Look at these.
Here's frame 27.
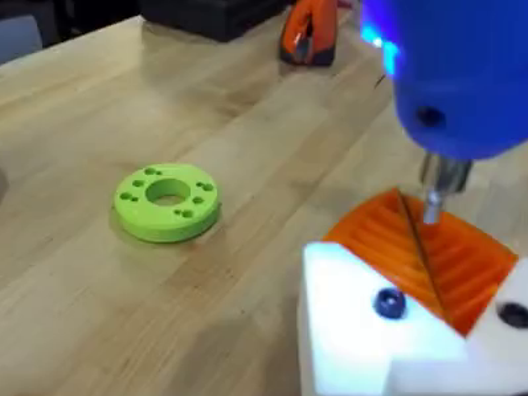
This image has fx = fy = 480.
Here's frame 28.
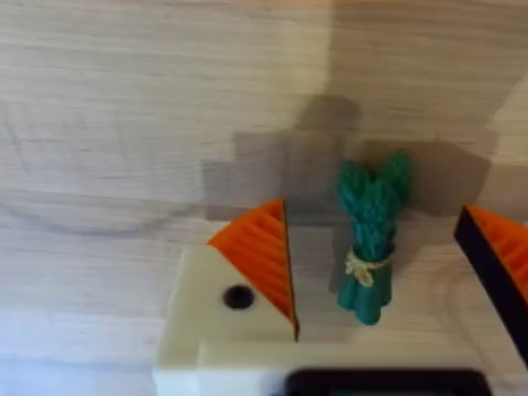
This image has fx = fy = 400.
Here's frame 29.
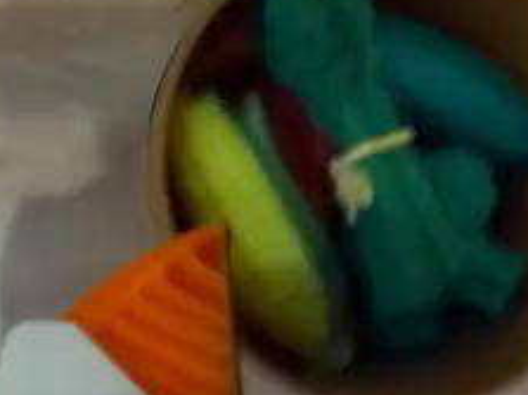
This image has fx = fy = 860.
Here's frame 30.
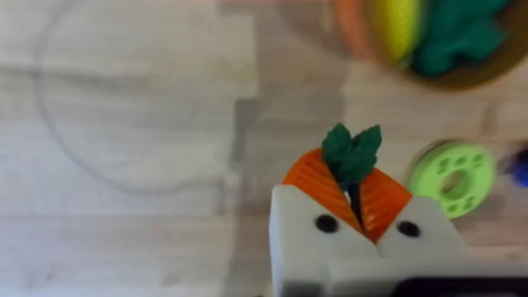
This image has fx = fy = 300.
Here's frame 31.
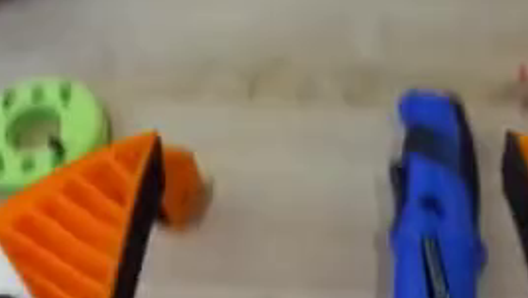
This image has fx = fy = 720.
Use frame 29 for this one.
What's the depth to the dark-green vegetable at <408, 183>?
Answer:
10.0 inches.
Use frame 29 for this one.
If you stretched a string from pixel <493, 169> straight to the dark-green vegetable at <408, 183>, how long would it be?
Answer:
1.5 inches.
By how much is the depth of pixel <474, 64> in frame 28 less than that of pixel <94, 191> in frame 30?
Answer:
5.4 inches.
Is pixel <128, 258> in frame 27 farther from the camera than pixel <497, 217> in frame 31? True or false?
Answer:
False.
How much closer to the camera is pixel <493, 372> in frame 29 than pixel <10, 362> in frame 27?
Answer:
2.2 inches.
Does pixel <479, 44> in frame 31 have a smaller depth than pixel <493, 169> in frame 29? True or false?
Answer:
False.
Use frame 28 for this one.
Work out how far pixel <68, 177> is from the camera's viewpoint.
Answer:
7.7 inches.
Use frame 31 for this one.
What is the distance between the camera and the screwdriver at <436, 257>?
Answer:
15.5 inches.
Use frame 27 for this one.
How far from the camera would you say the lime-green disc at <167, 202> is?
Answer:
17.1 inches.
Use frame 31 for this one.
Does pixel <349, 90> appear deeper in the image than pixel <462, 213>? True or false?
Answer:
True.
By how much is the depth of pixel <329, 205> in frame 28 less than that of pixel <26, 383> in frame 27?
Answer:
3.7 inches.
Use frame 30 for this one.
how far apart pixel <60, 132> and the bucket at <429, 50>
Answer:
12.6 inches.
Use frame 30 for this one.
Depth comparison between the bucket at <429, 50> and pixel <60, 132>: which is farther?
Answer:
Pixel <60, 132>.
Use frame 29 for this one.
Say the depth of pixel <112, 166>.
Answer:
12.2 inches.
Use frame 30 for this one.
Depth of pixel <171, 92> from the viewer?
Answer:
10.9 inches.
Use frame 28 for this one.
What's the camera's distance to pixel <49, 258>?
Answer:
8.9 inches.
